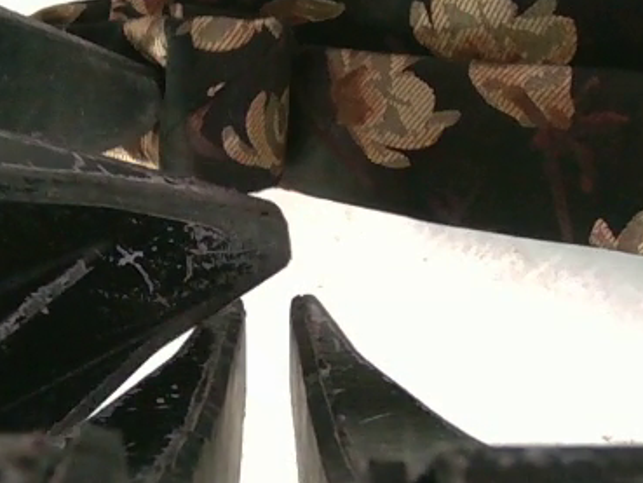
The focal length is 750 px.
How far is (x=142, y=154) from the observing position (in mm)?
167

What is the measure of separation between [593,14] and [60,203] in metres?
0.097

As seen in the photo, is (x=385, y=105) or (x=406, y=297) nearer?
(x=385, y=105)

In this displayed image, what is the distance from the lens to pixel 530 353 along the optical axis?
6.68 inches

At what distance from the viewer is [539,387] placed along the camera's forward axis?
171 mm

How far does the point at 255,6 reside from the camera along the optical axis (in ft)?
0.536

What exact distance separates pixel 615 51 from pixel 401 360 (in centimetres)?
8.7

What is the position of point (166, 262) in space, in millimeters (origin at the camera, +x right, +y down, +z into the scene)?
(-23, 3, 111)

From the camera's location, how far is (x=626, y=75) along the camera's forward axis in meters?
0.129

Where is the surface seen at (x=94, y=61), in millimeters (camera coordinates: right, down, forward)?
(-46, -36, 148)

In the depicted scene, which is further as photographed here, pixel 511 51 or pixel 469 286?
pixel 469 286

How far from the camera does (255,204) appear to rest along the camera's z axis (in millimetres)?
118

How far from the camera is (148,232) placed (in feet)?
0.348

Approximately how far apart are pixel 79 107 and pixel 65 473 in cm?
12.6

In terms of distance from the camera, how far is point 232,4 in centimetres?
16.6

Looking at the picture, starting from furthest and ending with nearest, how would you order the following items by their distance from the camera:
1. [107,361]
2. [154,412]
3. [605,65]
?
1. [605,65]
2. [107,361]
3. [154,412]

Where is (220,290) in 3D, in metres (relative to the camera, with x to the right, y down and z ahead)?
(-0.017, 0.008, 0.121)

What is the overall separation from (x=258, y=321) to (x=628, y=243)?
3.93 inches

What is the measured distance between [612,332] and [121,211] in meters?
0.107

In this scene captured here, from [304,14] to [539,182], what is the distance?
6.1 cm

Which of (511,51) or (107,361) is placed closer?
(107,361)

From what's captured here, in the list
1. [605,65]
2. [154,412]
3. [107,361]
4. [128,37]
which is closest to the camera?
[154,412]

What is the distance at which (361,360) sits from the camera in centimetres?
10.7
